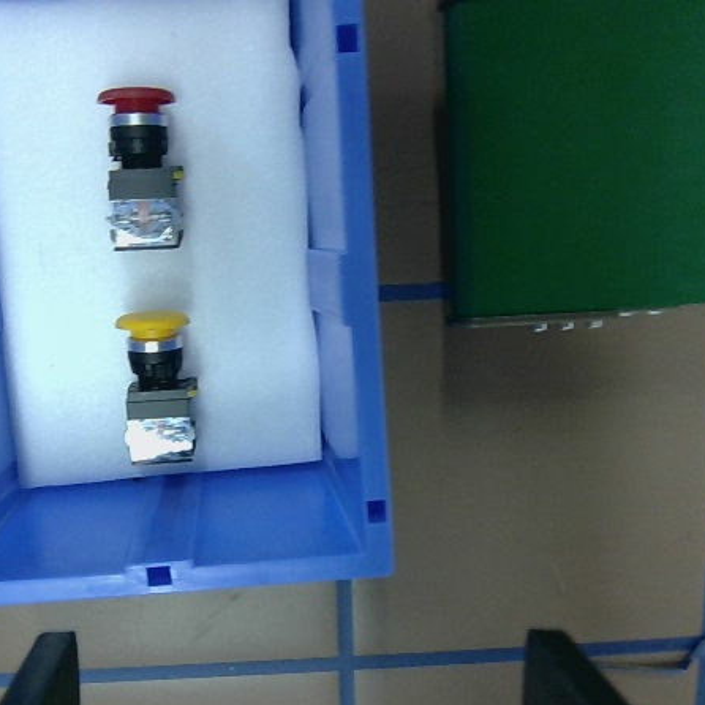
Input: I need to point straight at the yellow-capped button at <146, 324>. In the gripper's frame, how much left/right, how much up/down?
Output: 6.7 cm left, 6.2 cm up
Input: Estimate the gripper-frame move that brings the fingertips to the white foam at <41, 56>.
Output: 12.1 cm left, 19.9 cm up, 23.7 cm forward
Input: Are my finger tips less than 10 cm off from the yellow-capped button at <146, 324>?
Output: No
